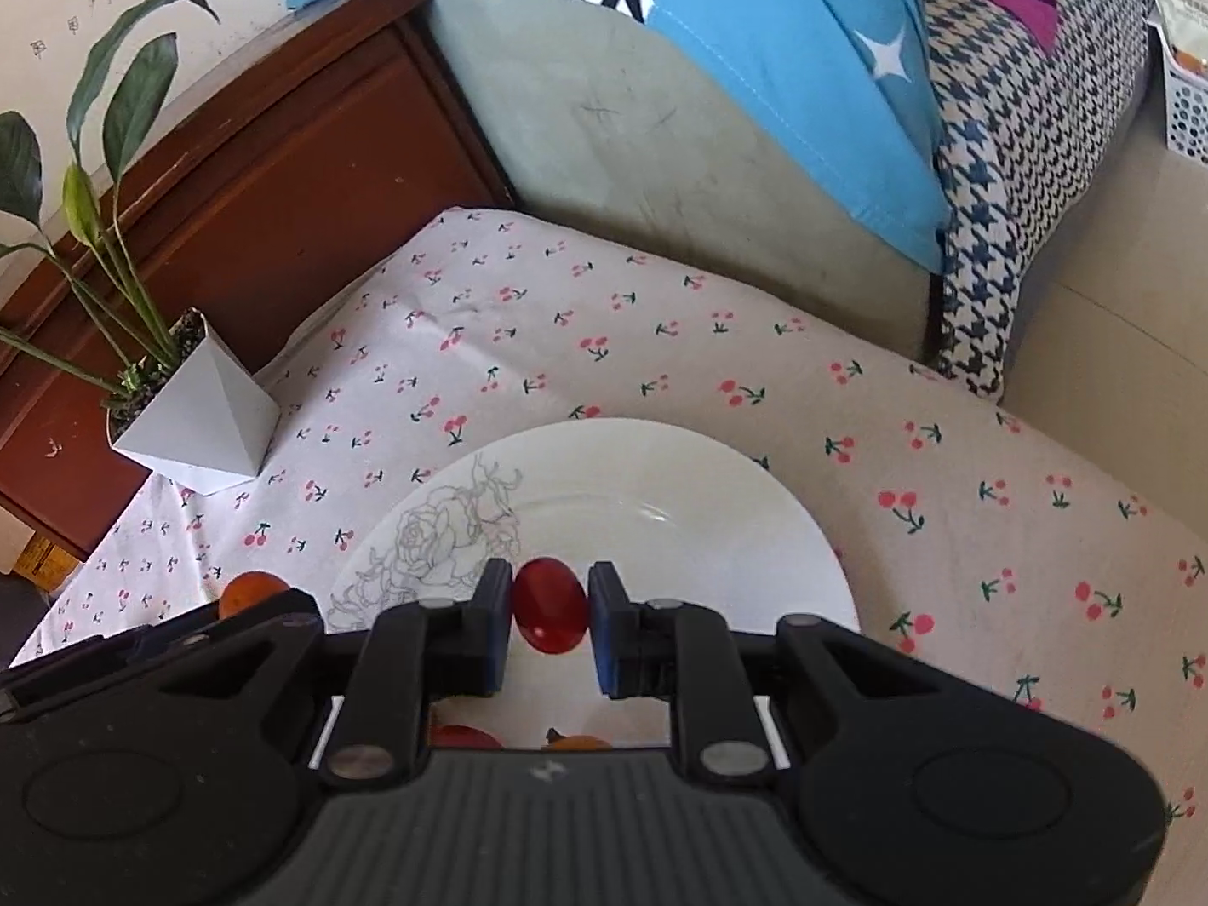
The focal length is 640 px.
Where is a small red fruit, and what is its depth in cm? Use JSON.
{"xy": [549, 605], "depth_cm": 13.0}
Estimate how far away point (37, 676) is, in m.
0.152
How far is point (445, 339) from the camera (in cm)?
35.0
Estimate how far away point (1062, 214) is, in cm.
40.7
